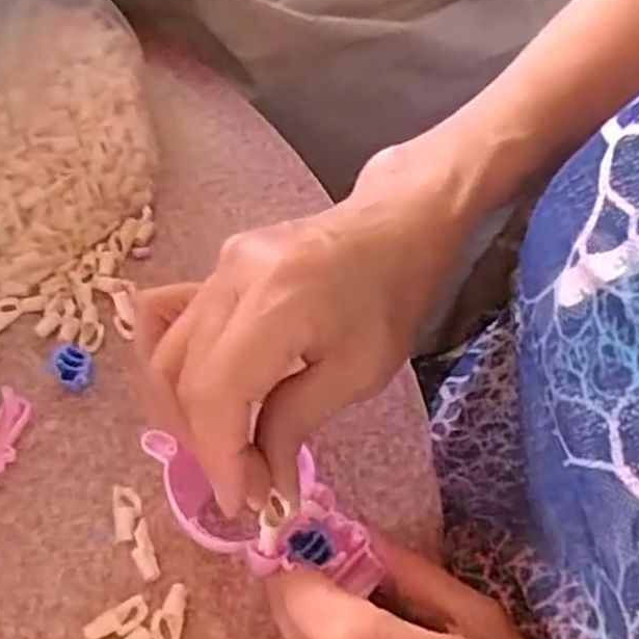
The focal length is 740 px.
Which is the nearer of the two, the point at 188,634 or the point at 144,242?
the point at 188,634

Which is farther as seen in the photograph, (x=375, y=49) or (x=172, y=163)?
(x=375, y=49)

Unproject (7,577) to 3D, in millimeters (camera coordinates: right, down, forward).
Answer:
(-123, 102, 280)

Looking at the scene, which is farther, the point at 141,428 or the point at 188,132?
the point at 188,132

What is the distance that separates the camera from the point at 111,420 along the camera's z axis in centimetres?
32.8

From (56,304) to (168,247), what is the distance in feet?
0.230

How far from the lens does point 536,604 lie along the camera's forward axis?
236mm

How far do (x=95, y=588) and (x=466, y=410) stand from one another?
0.166 meters

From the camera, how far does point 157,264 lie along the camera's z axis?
391 millimetres

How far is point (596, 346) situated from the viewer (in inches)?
8.71

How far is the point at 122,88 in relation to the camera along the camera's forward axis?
1.385 feet

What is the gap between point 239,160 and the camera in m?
0.452

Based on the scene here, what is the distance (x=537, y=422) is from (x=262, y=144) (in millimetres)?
271

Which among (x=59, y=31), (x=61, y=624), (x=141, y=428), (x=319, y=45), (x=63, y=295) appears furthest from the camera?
(x=319, y=45)

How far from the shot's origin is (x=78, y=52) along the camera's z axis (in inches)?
17.11

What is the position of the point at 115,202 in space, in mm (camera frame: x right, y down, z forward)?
(-111, -63, 403)

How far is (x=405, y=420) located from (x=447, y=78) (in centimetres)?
31.9

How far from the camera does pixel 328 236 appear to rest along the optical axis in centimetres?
24.3

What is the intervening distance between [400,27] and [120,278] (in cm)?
27.8

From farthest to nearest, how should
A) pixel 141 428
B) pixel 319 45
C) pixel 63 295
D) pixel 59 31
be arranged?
pixel 319 45 → pixel 59 31 → pixel 63 295 → pixel 141 428

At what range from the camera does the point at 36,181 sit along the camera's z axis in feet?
1.249

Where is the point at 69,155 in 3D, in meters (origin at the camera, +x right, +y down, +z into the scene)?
(-0.133, -0.086, 0.392)

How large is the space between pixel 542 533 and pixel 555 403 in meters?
0.047
